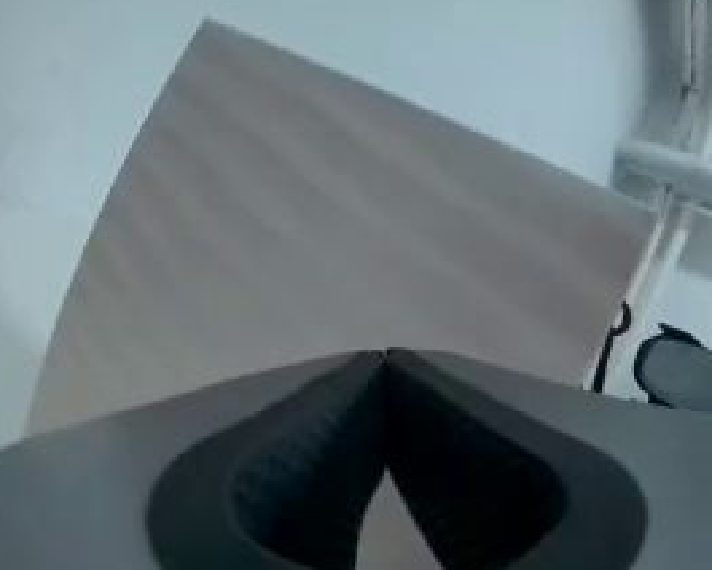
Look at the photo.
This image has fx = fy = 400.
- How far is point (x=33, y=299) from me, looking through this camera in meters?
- about 0.601 meters
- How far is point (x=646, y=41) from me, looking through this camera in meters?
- about 1.739 meters
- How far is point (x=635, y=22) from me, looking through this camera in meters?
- about 1.533 meters
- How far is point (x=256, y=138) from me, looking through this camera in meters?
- about 0.172 meters
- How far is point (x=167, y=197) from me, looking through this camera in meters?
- about 0.191 meters
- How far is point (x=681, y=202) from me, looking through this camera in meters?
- about 2.120 meters
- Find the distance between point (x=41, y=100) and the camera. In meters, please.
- about 0.469 meters
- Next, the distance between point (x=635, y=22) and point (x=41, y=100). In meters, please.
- about 2.475 meters
